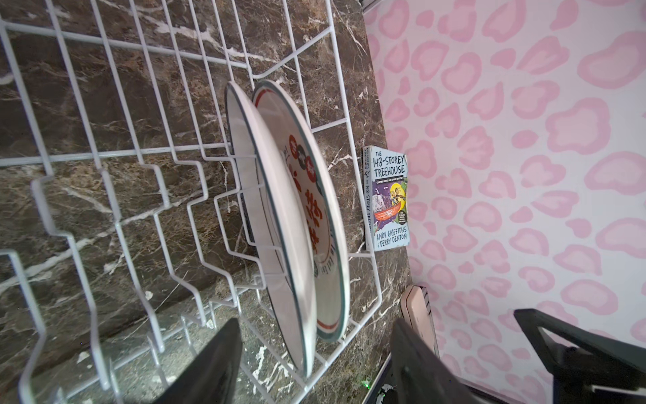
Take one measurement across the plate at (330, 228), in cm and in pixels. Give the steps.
Real size ≈ 13.7 cm
Edges: (277, 84), (345, 328)
Size in pixels = √((345 - 277)² + (328 - 84)²) = 253 px
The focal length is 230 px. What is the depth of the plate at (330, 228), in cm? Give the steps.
Distance = focal length · real size / size in pixels = 230 · 13.7 / 253 = 12.5 cm
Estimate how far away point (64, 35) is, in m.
0.176
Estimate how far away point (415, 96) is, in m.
0.547
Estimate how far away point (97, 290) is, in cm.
18.2
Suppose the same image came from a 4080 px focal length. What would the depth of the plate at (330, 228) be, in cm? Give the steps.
Distance = focal length · real size / size in pixels = 4080 · 13.7 / 253 = 220.9 cm
